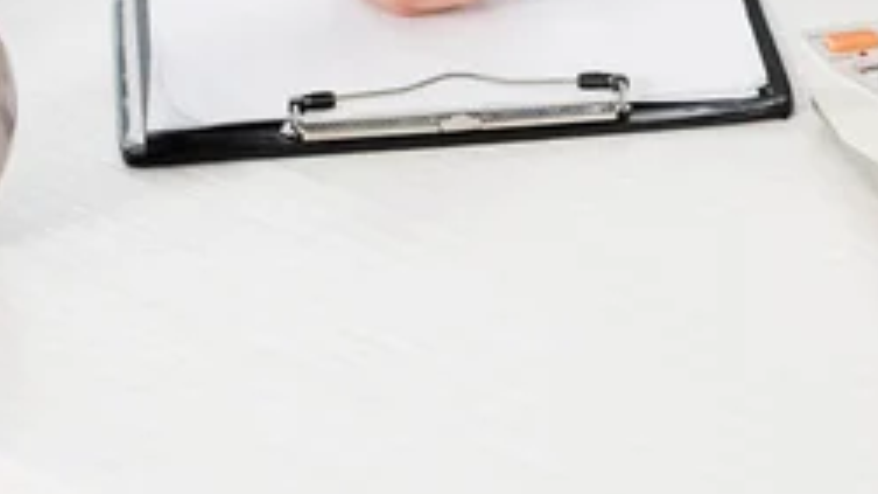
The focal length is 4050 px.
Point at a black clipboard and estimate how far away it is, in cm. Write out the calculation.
Pixel: (358, 106)
Edges: (120, 36), (785, 85)
Span in the image = sqrt((785 - 120)^2 + (85 - 36)^2) = 667 px
Actual span ≈ 23.4 cm
Depth = focal length * actual span / span in the image = 4050 * 23.4 / 667 = 142.1 cm
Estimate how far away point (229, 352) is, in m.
1.28
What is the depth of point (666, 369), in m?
1.27
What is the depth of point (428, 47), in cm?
147.7
